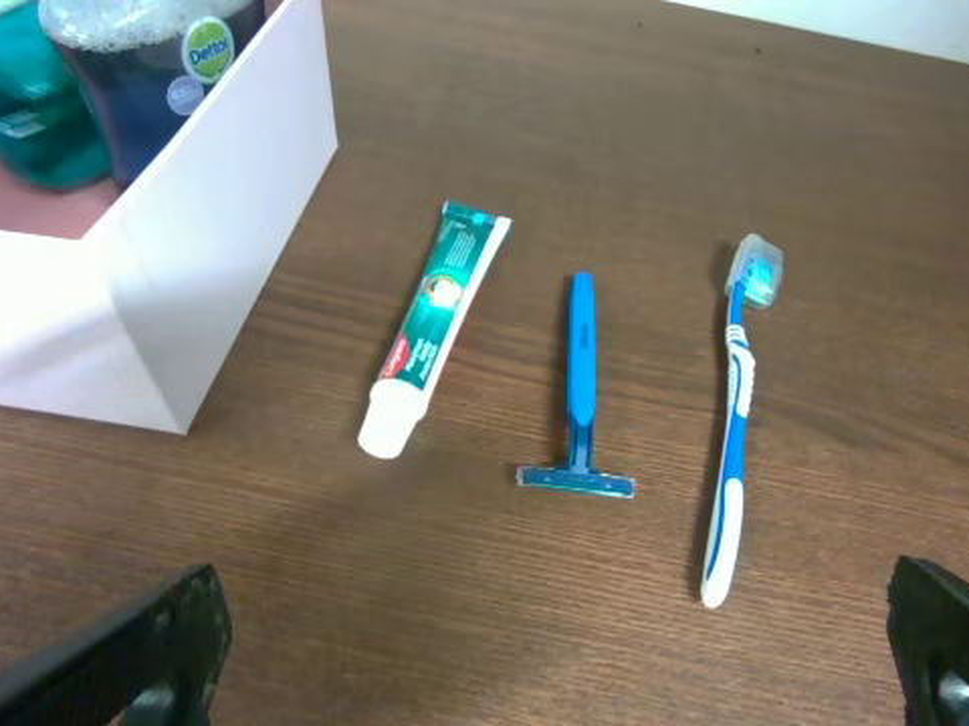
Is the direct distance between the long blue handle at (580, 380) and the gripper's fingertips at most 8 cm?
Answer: No
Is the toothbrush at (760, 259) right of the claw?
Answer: Yes
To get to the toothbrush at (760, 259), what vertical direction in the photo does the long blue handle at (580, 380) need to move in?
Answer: up
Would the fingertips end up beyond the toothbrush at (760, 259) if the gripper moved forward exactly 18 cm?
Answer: No
